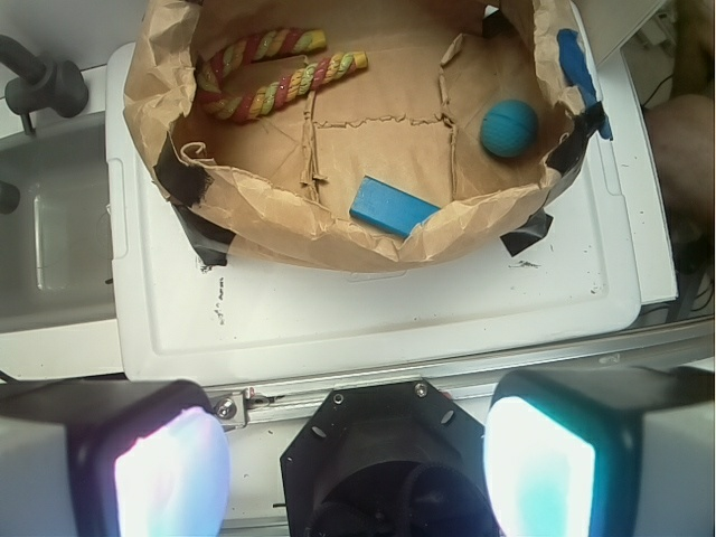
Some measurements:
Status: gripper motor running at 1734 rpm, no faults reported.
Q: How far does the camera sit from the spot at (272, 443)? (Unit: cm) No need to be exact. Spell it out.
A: twenty-eight centimetres
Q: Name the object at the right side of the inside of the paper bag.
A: A blue ball
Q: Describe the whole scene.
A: An open brown paper bag with black tape on its sides sits on a white plastic lid, holding a twisted multicoloured candy-cane-shaped item, a blue block and a blue ball. A grey sink with a dark faucet is on the left. Two gripper fingers with brightly glowing faces show at the bottom.
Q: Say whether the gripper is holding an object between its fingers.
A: No, it's empty
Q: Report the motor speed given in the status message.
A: 1734 rpm
